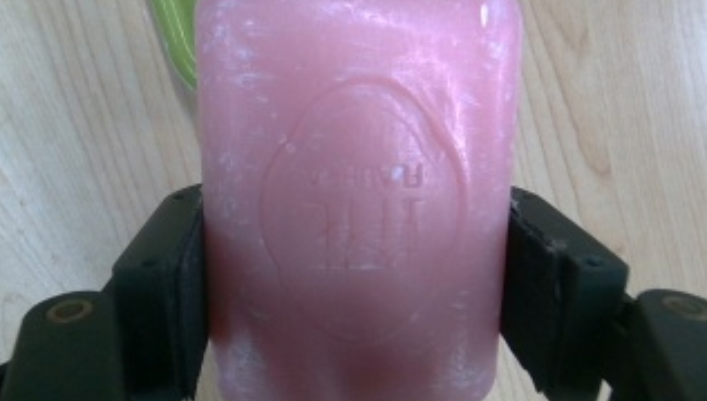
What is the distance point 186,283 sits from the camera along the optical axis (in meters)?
0.067

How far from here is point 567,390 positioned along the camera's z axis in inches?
2.95

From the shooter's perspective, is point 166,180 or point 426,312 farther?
point 166,180

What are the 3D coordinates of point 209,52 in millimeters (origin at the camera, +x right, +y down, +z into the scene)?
(-20, -20, 66)

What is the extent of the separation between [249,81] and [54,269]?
0.142m

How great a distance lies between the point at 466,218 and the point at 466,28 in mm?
27

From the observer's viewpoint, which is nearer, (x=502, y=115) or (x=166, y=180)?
(x=502, y=115)

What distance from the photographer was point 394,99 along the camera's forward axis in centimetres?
6.7

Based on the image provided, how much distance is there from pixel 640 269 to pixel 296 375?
6.62 inches

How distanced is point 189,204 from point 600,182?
15.9 centimetres

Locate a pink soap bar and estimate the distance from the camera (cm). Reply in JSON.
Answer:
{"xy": [356, 187], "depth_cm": 7.0}

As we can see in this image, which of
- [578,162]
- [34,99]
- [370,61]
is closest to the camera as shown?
[370,61]

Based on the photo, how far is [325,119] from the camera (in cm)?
6.7

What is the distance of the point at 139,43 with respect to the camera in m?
0.154

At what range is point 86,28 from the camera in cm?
15.1

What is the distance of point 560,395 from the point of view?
7.5 cm

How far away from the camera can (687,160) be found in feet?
0.621

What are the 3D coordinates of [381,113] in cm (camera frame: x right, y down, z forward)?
(0.4, -1.2, 6.8)
